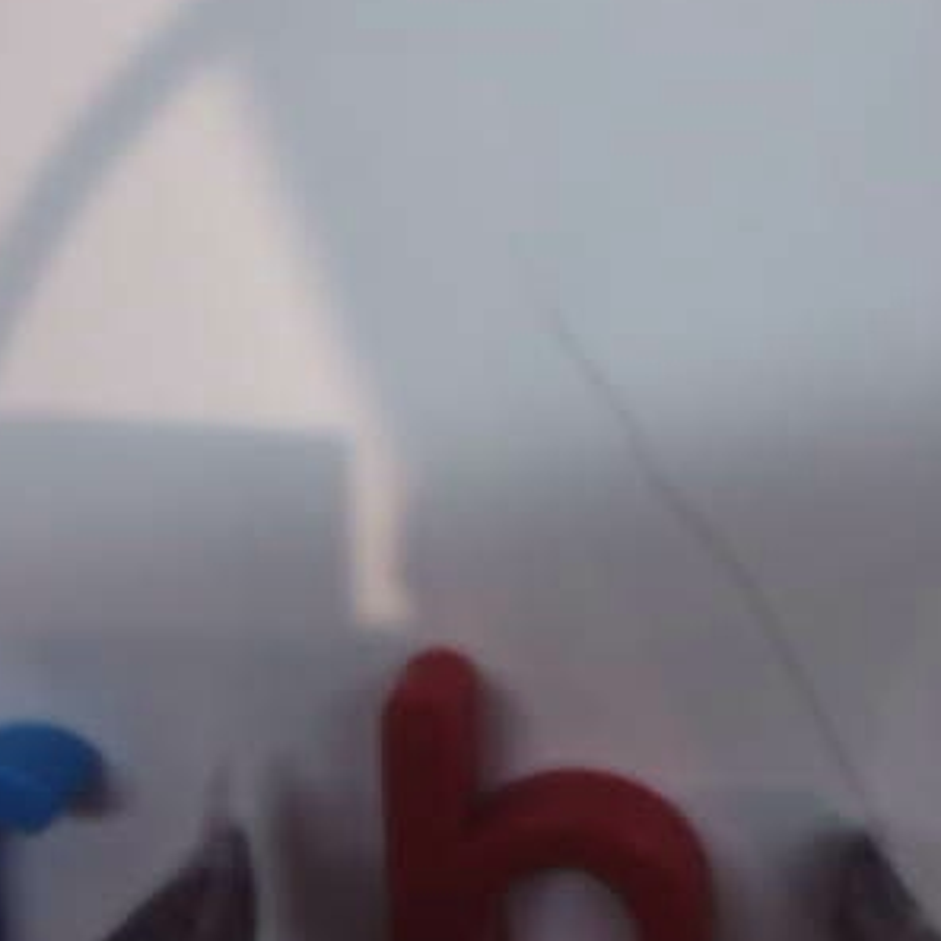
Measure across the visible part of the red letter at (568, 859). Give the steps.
Real size ≈ 2.2 cm
Opposite edges: (389, 859), (704, 859)
Size in the image = 704 − 389 = 315 px
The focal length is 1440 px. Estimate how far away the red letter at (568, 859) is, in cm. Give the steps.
Distance from the camera = focal length × real size / size in the image = 1440 × 2.2 / 315 = 10.1 cm
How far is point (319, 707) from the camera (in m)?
0.105
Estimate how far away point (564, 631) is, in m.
0.102
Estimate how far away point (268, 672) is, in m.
0.105
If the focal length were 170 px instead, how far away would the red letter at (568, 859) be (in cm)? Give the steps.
Distance from the camera = focal length × real size / size in the image = 170 × 2.2 / 315 = 1.2 cm
